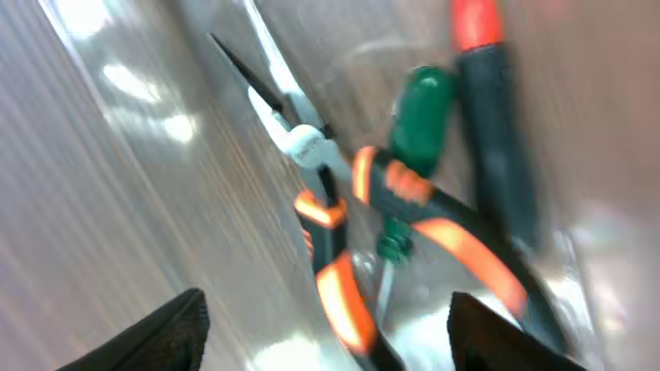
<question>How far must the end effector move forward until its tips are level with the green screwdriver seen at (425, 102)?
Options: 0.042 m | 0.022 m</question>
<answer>0.042 m</answer>
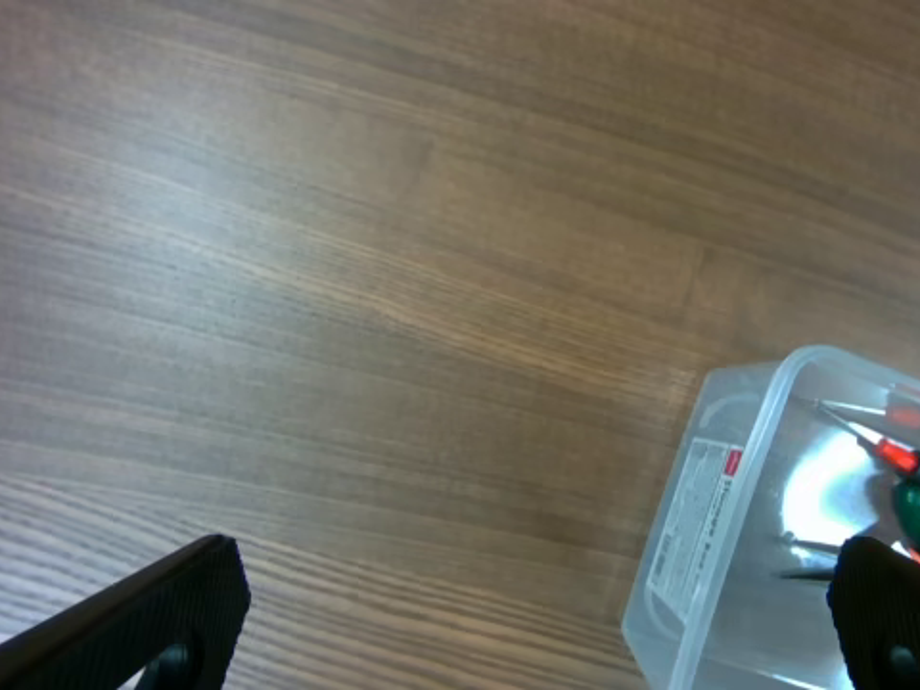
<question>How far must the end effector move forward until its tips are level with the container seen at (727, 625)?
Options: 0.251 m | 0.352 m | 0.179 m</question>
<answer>0.179 m</answer>
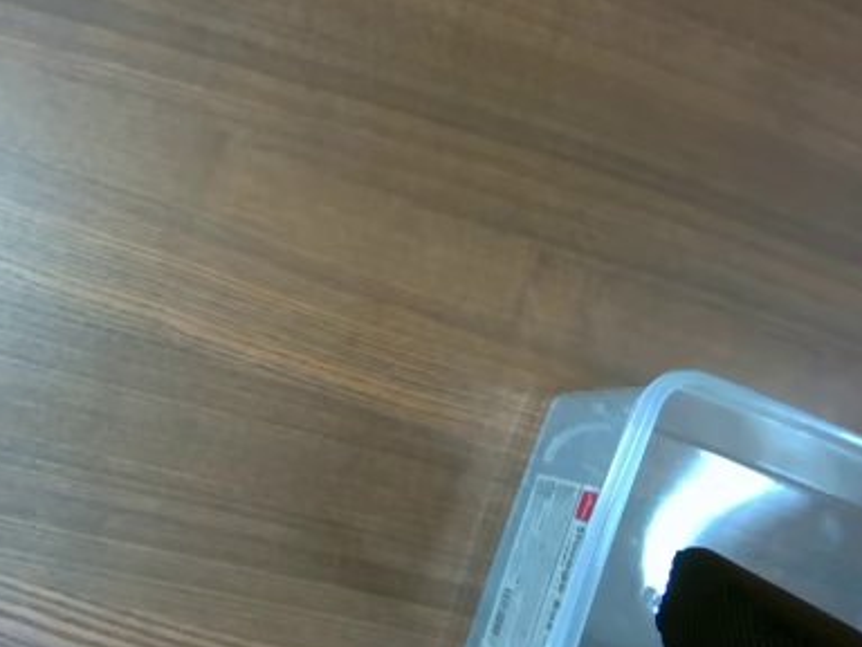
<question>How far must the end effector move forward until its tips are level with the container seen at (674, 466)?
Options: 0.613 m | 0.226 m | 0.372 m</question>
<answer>0.226 m</answer>
